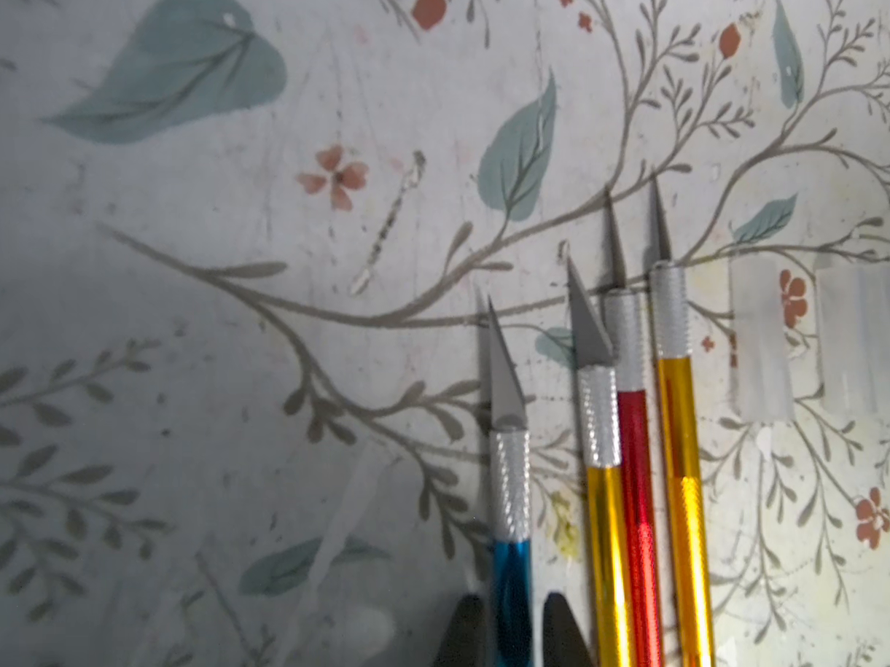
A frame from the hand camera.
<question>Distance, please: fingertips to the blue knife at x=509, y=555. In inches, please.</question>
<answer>It measures 0.5 inches.</answer>
